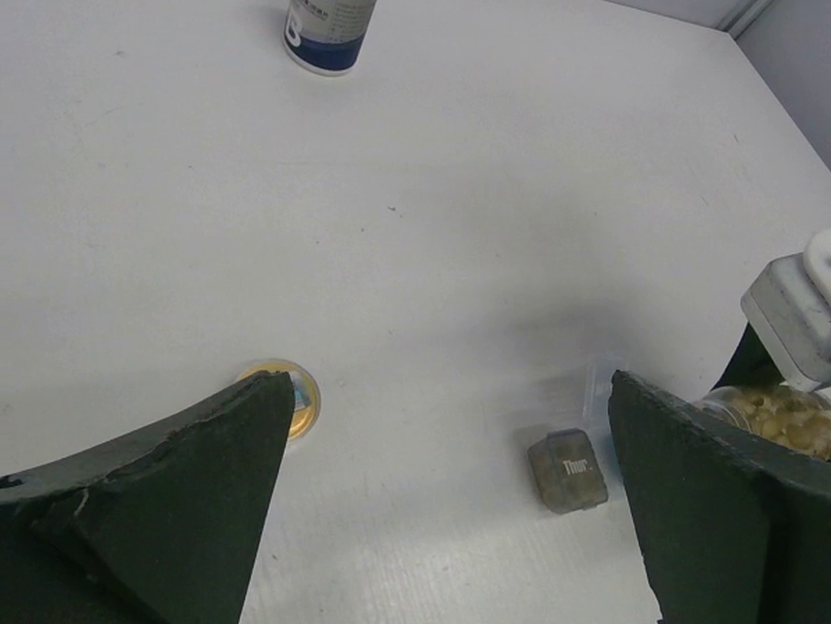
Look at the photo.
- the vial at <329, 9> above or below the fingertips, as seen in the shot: above
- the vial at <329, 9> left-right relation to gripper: left
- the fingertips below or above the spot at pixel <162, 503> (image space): above
